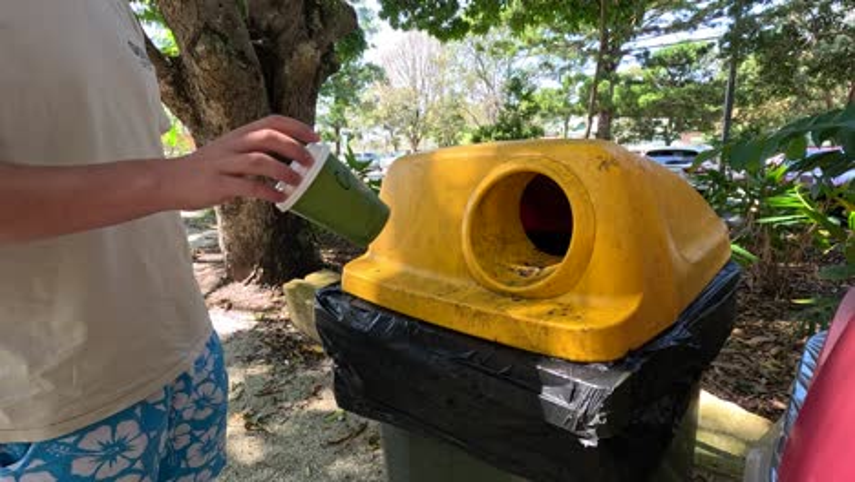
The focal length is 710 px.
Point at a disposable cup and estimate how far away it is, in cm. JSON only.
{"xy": [335, 198], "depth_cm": 72.7}
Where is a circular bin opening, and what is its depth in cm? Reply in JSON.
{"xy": [517, 230], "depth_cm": 106.2}
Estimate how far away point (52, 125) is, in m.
0.692
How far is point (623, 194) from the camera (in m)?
0.876
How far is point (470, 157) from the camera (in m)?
1.004
